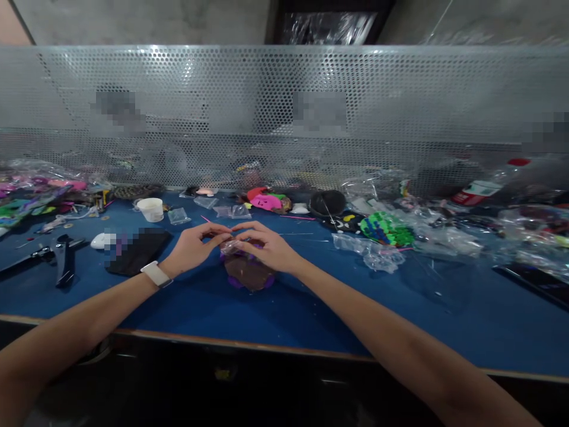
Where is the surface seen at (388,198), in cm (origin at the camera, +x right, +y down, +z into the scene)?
(35.0, -7.1, 83.4)

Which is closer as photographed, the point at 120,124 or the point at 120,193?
the point at 120,193

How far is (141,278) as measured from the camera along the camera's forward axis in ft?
0.79

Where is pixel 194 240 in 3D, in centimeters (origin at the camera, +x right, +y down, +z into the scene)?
(-15.7, 6.5, 30.2)

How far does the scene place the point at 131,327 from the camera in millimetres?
233

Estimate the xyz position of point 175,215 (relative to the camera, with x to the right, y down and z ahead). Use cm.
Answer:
(-31.8, 0.6, 48.8)

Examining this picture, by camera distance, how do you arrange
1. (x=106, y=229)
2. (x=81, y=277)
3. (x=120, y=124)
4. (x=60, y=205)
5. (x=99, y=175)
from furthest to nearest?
1. (x=120, y=124)
2. (x=99, y=175)
3. (x=60, y=205)
4. (x=106, y=229)
5. (x=81, y=277)

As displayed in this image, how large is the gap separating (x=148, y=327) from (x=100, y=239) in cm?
29.4

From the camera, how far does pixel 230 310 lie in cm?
31.0

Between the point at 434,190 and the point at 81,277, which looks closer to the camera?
the point at 81,277

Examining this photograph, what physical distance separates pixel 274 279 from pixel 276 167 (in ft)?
2.47

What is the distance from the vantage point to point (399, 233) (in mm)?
628

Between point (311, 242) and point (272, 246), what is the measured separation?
0.23 m

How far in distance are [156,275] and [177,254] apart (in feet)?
0.18

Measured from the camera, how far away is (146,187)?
56.4 centimetres

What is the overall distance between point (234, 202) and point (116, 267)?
1.359 feet

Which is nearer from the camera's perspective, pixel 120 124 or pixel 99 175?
pixel 99 175

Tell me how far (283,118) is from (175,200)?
1.09 m

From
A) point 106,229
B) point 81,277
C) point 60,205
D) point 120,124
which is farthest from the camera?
point 120,124

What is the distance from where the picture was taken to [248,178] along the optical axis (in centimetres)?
81.8

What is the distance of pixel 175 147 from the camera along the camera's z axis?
3.119 ft

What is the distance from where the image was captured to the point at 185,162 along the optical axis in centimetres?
85.4

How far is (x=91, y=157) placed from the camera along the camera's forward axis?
69.9 cm
